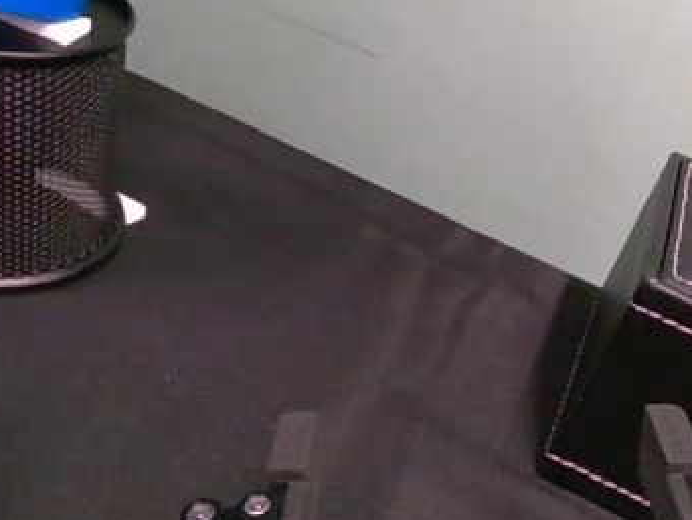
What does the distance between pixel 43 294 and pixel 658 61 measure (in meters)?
0.516

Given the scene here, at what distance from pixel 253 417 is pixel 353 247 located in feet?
0.389

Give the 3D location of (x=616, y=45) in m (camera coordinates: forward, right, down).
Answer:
(0.633, 0.225, -0.178)

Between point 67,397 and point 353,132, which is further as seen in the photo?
point 353,132

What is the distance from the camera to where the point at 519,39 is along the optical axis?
663 millimetres

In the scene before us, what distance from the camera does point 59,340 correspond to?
29.6 centimetres

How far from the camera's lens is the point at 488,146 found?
721 millimetres

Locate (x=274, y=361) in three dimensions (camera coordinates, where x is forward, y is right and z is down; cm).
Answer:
(31.4, -2.7, 3.8)

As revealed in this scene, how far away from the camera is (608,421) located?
0.282m

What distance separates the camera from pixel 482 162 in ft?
2.398

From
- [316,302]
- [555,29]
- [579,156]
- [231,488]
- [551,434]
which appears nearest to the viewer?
[231,488]

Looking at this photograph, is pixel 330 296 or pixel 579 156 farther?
pixel 579 156

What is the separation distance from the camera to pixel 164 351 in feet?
0.997

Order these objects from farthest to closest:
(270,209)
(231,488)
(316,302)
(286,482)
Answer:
1. (270,209)
2. (316,302)
3. (231,488)
4. (286,482)

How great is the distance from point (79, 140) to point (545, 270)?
23.9 cm

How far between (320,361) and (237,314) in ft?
0.127

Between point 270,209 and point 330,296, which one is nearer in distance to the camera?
point 330,296

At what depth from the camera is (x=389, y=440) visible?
0.977 feet

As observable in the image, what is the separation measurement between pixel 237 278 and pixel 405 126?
43.2 cm

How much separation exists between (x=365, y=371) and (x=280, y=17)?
1.659 feet

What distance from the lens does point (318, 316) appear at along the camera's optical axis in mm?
341

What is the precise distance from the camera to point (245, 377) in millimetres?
304

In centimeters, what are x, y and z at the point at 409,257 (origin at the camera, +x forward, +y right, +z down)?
(39.0, 3.1, -0.1)
